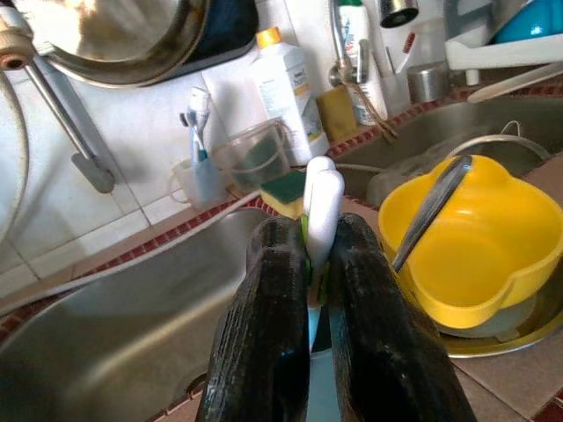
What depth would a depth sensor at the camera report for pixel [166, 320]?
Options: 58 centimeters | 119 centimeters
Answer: 58 centimeters
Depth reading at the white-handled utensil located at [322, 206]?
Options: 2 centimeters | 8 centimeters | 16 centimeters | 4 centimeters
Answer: 8 centimeters
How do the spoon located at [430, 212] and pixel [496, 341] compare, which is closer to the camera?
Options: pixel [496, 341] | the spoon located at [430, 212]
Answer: the spoon located at [430, 212]
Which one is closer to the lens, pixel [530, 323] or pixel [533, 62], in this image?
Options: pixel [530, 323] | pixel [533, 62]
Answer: pixel [530, 323]
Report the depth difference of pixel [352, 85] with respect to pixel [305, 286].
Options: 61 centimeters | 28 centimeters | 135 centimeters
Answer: 61 centimeters
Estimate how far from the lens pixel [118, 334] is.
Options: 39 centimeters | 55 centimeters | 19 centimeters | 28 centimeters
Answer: 55 centimeters
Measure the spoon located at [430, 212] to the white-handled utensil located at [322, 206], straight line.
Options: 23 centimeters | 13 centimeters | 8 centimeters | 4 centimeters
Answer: 8 centimeters
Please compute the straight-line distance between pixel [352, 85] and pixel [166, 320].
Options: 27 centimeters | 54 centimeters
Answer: 54 centimeters
